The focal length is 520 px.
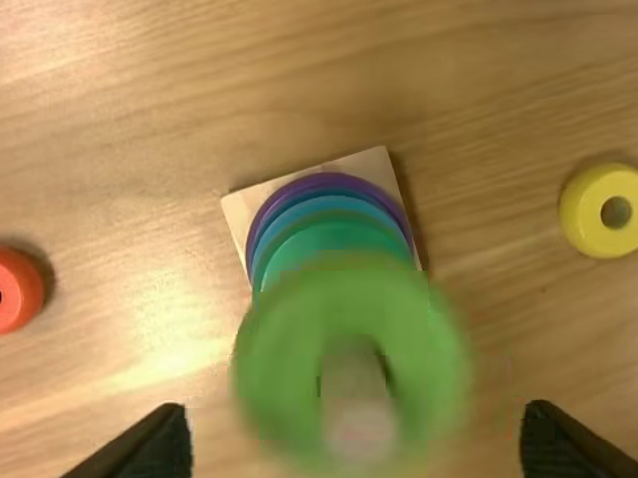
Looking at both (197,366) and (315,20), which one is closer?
(315,20)

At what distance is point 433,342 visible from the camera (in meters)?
0.125

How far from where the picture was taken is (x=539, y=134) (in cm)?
26.6

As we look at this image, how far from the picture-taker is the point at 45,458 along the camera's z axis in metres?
0.290

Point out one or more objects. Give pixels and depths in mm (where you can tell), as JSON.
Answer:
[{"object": "light green ring", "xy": [276, 374]}, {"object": "pale peg", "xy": [359, 424], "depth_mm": 90}]

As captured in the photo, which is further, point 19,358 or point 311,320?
point 19,358

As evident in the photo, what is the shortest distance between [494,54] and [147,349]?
23.9 cm

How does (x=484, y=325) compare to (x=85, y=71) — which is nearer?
(x=85, y=71)

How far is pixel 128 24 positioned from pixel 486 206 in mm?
201

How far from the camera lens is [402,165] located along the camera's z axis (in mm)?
268

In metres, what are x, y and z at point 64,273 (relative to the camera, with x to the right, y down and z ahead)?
(-0.132, 0.018, 0.273)

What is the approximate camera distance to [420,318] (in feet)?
0.408

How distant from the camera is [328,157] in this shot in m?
0.266

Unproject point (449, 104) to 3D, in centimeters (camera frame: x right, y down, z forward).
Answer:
(6.7, -6.9, 26.3)

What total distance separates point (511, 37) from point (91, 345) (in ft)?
0.892

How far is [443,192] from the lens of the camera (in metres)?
0.270

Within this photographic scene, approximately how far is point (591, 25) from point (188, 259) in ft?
0.791

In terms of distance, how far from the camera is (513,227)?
0.900 feet
